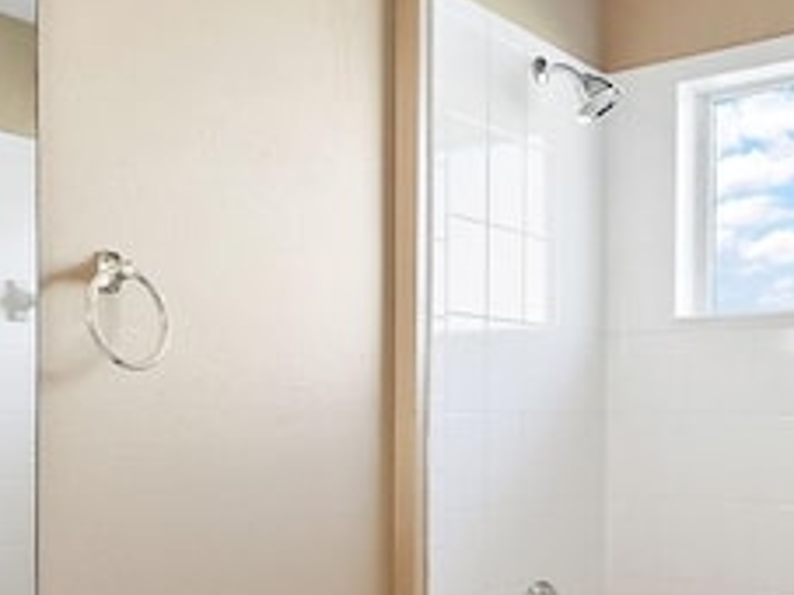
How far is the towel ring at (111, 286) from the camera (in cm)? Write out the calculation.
Edge pixels: (125, 255), (126, 372)
Actual size ≈ 17.3 cm
Size in the image = sqrt((126 - 125)^2 + (372 - 255)^2) = 117 px
Focal length ≈ 1030 px
Distance = focal length * actual size / size in the image = 1030 * 17.3 / 117 = 152.3 cm
